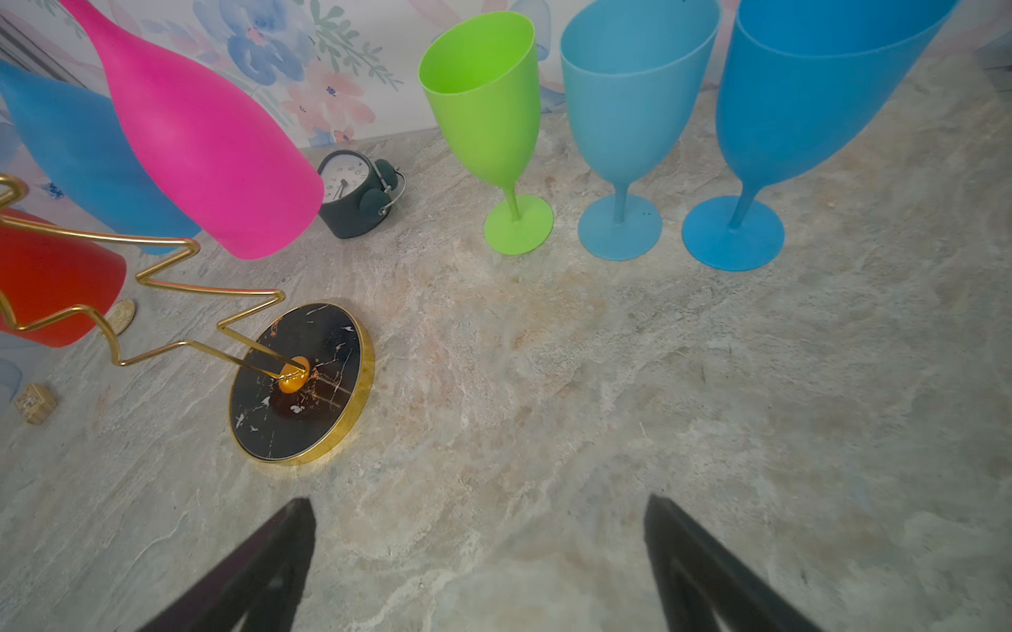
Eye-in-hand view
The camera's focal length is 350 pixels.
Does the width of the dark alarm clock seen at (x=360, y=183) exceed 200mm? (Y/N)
N
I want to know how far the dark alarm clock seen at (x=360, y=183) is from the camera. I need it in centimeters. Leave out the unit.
40.4
